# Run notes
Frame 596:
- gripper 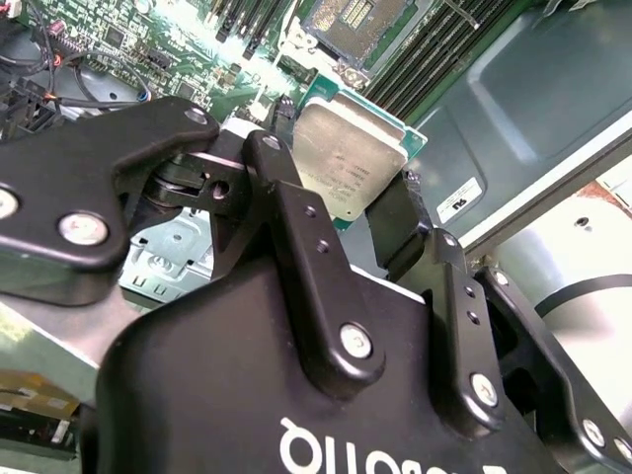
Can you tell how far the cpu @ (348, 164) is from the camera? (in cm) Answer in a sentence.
It's roughly 14.6 cm from the lens.
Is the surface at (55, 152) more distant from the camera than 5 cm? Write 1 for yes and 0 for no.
1
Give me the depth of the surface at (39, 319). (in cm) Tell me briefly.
Estimated at 6.0 cm.
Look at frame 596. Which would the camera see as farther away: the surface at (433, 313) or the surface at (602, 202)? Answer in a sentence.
That would be the surface at (602, 202).
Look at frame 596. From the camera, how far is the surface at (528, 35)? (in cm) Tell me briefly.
Approximately 25.3 cm.
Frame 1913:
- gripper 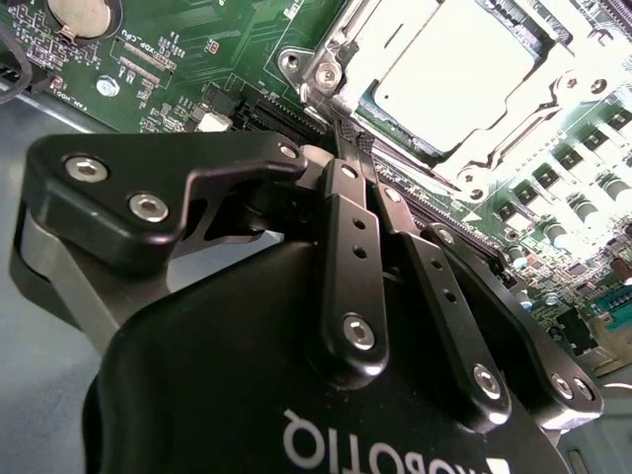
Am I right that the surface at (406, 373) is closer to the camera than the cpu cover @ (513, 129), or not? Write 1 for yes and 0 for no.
1
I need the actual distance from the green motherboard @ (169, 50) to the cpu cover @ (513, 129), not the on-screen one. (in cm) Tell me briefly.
Best guess: 12.8 cm.
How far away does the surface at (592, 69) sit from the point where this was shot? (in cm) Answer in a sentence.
It's about 13.2 cm away.
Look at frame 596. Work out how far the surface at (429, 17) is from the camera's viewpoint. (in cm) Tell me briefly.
Maybe 26.4 cm.
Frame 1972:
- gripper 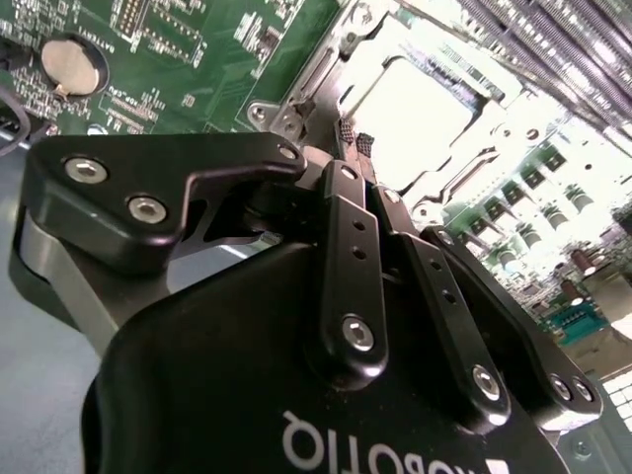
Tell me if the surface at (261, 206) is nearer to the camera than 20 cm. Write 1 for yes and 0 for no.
1
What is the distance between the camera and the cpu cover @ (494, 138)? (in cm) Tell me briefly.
Close to 15.2 cm.
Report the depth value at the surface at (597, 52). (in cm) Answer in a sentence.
It's about 13.5 cm away.
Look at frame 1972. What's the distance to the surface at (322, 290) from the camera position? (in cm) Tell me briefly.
7.7 cm from the camera.
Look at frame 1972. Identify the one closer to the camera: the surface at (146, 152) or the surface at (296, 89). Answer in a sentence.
The nearer one is the surface at (146, 152).
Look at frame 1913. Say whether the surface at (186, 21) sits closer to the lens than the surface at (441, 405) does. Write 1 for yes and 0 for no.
0
